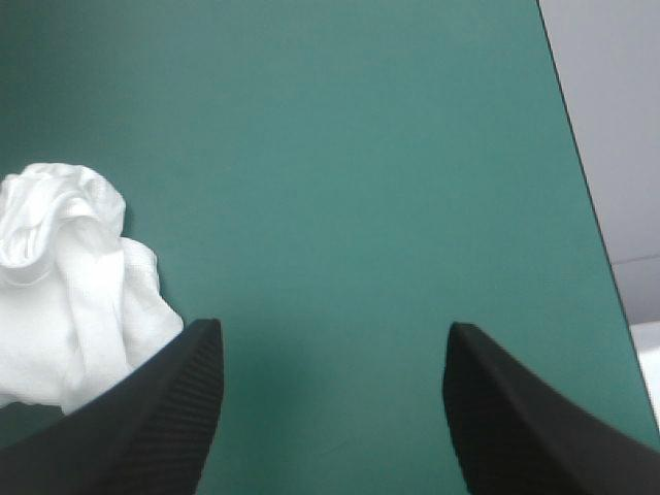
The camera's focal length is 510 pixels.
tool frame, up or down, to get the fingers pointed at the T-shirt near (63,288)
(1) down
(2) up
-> 1
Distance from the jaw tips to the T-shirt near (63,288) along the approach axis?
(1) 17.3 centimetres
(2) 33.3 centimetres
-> 1
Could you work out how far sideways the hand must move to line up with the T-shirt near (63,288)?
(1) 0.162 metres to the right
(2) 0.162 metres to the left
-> 2
